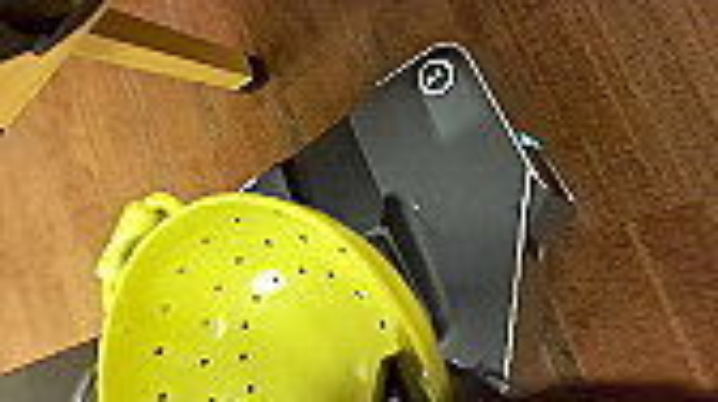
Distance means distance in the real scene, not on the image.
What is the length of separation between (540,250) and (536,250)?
0.032 m

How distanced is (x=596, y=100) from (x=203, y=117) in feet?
3.671

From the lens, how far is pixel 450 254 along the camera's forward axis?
1.891 feet

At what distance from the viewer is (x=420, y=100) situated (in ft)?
1.987

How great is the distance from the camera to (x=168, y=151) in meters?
1.397

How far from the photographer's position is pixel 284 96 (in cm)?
110.1

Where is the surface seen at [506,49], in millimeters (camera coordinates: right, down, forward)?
(305, -313, 793)

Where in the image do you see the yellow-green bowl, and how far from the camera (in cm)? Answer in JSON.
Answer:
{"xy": [258, 314], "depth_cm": 16.1}

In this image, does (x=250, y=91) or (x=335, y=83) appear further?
(x=250, y=91)

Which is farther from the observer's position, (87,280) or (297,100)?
(87,280)

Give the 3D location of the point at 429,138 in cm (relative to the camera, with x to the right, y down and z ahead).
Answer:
(11.1, -9.6, 59.9)

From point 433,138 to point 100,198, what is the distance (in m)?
1.646

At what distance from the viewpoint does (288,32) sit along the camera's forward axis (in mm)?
1070

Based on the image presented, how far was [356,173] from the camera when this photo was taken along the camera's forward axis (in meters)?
0.710

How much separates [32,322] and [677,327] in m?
2.892

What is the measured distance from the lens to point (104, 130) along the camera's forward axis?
1601 mm

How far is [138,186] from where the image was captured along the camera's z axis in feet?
4.984

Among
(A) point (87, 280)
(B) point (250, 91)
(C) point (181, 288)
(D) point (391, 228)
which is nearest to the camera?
(C) point (181, 288)
